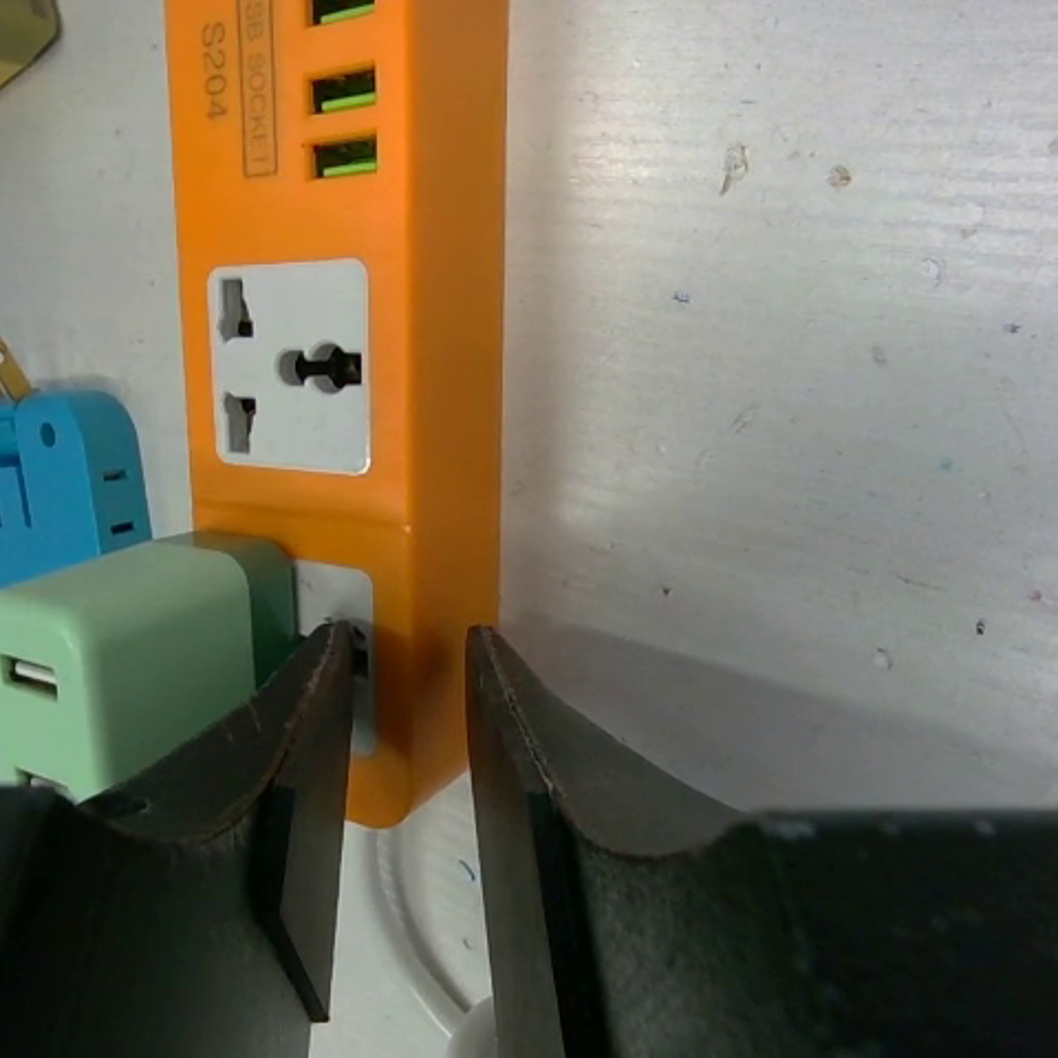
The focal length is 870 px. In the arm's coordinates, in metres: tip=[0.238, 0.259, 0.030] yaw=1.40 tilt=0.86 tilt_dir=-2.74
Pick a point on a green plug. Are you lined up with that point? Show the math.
Green plug: pixel (126, 660)
Going straight down, the gripper lands at: (410, 647)
Error right in the picture ≈ -0.017 m
Error up in the picture ≈ 0.006 m
Picture right, in the arm's axes = (cos(yaw), sin(yaw)) = (cos(1.40), sin(1.40)) = (0.170, 0.985)
Picture up, in the arm's axes = (-sin(yaw), cos(yaw)) = (-0.985, 0.170)
Move = error right × picture right + error up × picture up = -0.017 × (0.170, 0.985) + 0.006 × (-0.985, 0.170) = (-0.009, -0.016) m
Goal = tip + move = (0.238, 0.259) + (-0.009, -0.016) = (0.229, 0.243) m
Length of the move = √((-0.009)² + (-0.016)²) = 0.018 m
Lined up (within 0.02 m)? 0.018 < 0.02, so yes
